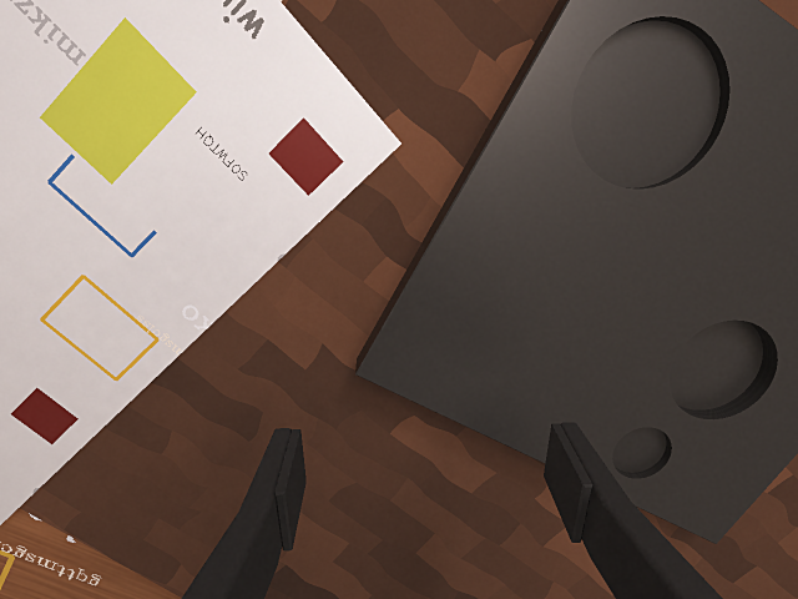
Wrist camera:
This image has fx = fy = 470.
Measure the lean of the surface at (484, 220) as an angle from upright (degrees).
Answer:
90 deg
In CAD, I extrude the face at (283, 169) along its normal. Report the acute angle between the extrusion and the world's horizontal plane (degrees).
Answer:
90 deg
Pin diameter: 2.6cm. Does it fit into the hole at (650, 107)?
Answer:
yes
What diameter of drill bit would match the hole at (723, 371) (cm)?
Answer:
3.9cm
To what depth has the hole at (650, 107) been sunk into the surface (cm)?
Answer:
0.4cm
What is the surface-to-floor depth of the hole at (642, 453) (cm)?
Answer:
0.3cm
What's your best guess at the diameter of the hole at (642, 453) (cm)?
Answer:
2.2cm
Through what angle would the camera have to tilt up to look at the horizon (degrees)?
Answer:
73 deg
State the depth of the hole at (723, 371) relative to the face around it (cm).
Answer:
0.7cm
